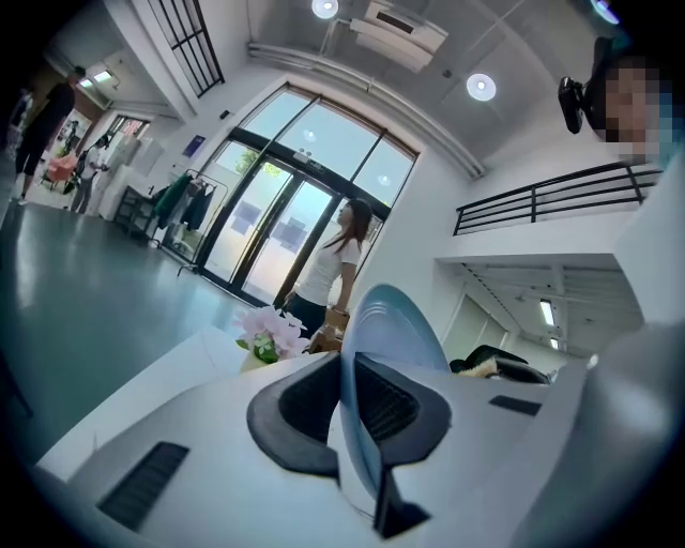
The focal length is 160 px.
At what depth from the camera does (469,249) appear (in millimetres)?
2171

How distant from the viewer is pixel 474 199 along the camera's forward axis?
2.658 meters

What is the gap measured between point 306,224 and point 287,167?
110.6 centimetres

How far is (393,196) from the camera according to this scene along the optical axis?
289.6 centimetres

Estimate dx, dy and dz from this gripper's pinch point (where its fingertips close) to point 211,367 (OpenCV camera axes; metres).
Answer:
(-0.309, 0.164, 0.169)

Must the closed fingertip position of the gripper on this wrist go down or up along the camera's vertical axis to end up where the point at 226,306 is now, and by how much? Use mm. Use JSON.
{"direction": "down", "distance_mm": 421}

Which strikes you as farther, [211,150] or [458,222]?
[458,222]

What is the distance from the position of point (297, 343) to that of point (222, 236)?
9.359ft

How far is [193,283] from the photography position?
1873 millimetres

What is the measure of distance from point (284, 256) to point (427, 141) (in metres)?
3.839

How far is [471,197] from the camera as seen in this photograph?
2.762m

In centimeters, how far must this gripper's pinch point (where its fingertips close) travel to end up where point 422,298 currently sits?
307.0

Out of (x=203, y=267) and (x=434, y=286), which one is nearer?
(x=203, y=267)

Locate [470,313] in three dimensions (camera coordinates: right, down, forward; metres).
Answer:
(3.015, 0.947, 3.186)

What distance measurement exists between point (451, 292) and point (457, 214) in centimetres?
166.3

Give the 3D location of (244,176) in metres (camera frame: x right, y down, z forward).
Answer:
(-1.663, -1.649, 2.254)

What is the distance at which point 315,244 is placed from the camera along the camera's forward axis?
8.582 feet

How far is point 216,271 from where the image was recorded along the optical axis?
2.295 m

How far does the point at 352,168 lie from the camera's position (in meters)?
2.701

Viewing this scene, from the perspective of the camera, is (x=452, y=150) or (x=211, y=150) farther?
(x=452, y=150)

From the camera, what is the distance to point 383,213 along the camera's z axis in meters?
2.836

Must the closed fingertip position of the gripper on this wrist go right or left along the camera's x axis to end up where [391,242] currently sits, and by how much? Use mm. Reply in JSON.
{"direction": "right", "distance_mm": 802}

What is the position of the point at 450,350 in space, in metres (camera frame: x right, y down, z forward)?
(2.423, 1.753, 3.058)

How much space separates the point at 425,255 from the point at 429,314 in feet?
3.715

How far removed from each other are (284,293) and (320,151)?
8.674 ft
